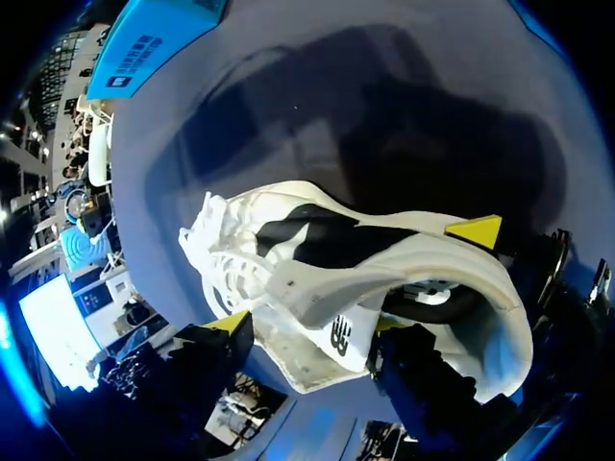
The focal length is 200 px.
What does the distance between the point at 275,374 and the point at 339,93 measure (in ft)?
1.339

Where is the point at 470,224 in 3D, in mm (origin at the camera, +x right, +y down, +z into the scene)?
(100, -7, 93)

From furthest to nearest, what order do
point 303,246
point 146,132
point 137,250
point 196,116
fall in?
point 137,250
point 146,132
point 196,116
point 303,246

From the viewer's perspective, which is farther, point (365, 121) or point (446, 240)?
point (365, 121)

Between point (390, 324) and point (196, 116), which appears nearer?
point (390, 324)

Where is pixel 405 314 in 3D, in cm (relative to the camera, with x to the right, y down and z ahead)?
(7.2, 5.7, 12.6)

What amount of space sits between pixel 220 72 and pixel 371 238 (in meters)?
0.251

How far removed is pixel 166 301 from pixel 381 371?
52.9 cm

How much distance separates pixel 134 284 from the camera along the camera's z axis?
55.9cm

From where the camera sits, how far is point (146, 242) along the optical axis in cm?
36.9

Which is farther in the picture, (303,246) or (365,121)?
(365,121)

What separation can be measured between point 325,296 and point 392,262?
0.108ft

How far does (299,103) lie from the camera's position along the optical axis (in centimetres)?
15.3

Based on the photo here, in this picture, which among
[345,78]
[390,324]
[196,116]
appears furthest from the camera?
[196,116]

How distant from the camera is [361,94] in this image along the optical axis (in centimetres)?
13.1

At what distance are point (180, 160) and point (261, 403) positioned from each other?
2143mm

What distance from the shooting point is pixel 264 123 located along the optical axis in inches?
6.76

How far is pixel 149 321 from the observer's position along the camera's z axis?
2.082 meters

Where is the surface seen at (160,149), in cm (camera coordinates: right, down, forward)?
(-24.2, -14.4, 25.3)

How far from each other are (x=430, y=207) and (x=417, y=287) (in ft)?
0.209

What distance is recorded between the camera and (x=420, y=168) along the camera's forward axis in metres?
0.133

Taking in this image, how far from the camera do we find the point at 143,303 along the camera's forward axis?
2594 millimetres

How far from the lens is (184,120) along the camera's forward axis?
21.3 centimetres
